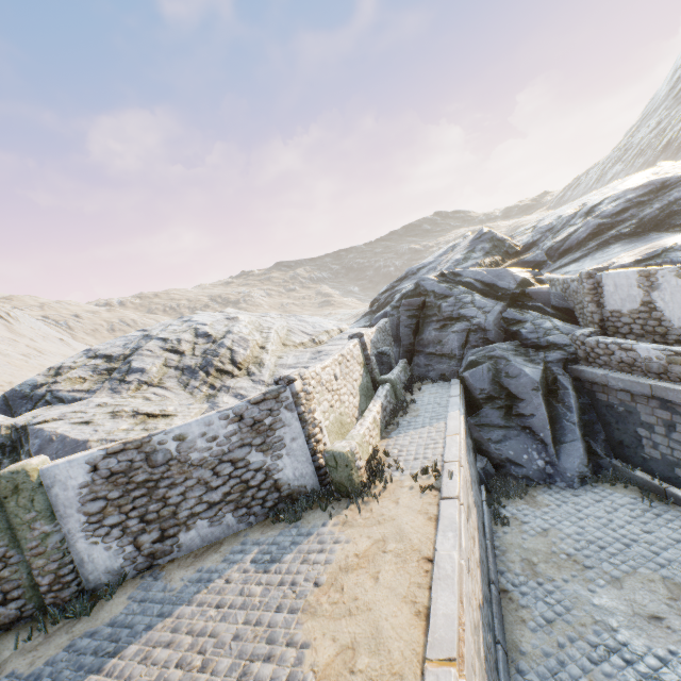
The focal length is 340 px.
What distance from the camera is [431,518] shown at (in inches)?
265

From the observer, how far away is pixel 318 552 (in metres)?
6.71

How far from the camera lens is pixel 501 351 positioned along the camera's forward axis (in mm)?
13070

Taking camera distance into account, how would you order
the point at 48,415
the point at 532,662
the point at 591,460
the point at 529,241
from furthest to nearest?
the point at 529,241 > the point at 591,460 > the point at 48,415 > the point at 532,662

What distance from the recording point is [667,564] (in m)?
7.83

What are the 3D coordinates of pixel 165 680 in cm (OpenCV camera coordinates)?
(-257, 500, 501)

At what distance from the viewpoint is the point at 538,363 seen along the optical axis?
501 inches

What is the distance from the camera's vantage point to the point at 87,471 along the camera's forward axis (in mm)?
7430

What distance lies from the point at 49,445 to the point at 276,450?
645cm

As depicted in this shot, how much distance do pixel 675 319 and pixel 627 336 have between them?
170 cm

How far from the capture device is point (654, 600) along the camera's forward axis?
23.6ft

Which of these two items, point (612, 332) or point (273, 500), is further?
point (612, 332)

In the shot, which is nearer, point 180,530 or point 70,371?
point 180,530

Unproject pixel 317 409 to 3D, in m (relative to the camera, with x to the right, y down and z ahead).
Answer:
(-0.60, 1.80, 8.91)

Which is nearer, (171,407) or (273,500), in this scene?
(273,500)

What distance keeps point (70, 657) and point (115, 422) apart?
5.69 m

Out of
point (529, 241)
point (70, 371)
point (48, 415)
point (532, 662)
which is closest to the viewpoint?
point (532, 662)

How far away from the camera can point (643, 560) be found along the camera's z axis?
8086 millimetres

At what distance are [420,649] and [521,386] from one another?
1001cm

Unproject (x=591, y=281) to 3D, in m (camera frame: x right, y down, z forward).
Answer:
(8.72, -2.05, 11.84)

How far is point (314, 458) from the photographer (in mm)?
8617

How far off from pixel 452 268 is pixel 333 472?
1556 centimetres

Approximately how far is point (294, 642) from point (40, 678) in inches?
179
